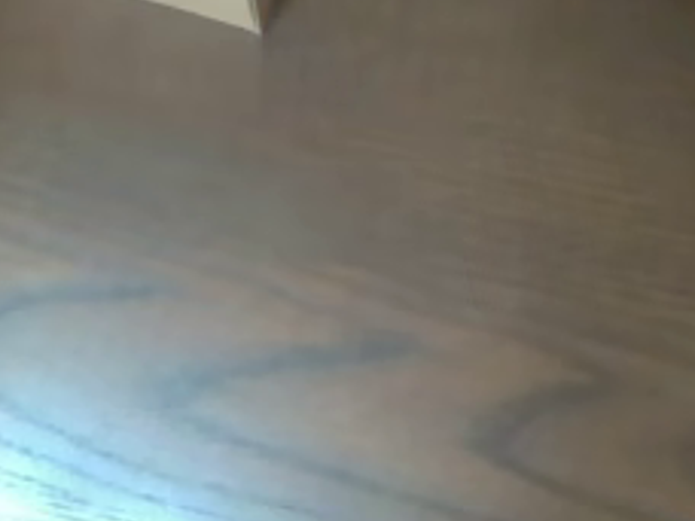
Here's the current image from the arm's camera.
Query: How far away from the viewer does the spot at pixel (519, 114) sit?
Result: Seen from the camera, the spot at pixel (519, 114) lies at a depth of 42.5 cm.
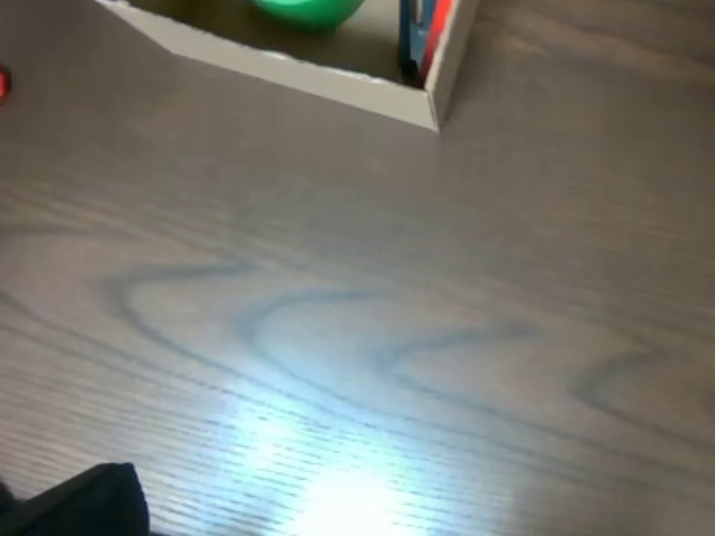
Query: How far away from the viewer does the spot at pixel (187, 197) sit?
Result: Seen from the camera, the spot at pixel (187, 197) lies at a depth of 44.8 cm.
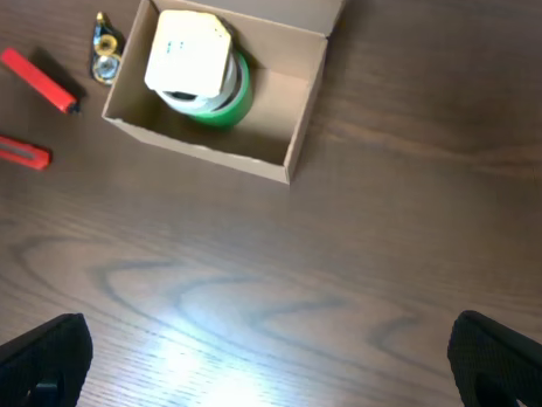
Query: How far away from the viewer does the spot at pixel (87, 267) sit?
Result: Seen from the camera, the spot at pixel (87, 267) lies at a depth of 45.4 cm.
